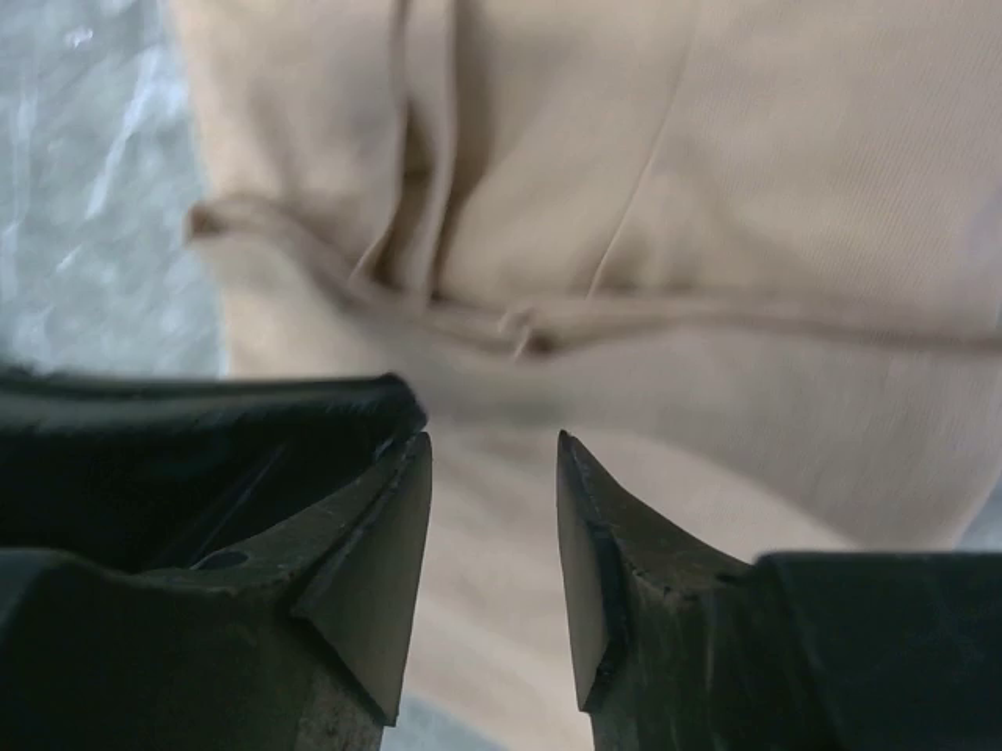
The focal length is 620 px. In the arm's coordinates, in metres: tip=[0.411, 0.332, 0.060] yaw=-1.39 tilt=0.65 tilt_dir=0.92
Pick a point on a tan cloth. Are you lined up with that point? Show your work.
Tan cloth: pixel (691, 233)
Where the gripper would land if it went straight down: (534, 409)
Error right in the picture ≈ 0.034 m
Error up in the picture ≈ 0.049 m
Picture right, in the arm's axes = (cos(yaw), sin(yaw)) = (cos(-1.39), sin(-1.39)) = (0.180, -0.984)
Picture up, in the arm's axes = (-sin(yaw), cos(yaw)) = (0.984, 0.180)
Move = error right * picture right + error up * picture up = 0.034 * (0.180, -0.984) + 0.049 * (0.984, 0.180) = (0.054, -0.025) m
New position = tip + move = (0.411, 0.332) + (0.054, -0.025) = (0.465, 0.307) m
Length of the move = sqrt(0.054^2 + (-0.025)^2) = 0.060 m
Lined up (within 0.02 m)? 0.060 >= 0.02, so no
